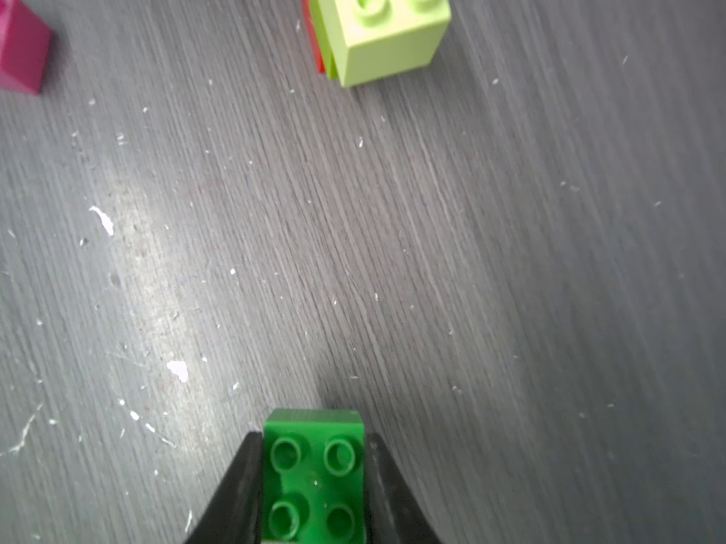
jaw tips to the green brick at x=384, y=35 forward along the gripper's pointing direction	4.8 cm.
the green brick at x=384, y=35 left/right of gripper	Right.
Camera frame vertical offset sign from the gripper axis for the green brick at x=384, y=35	Up.
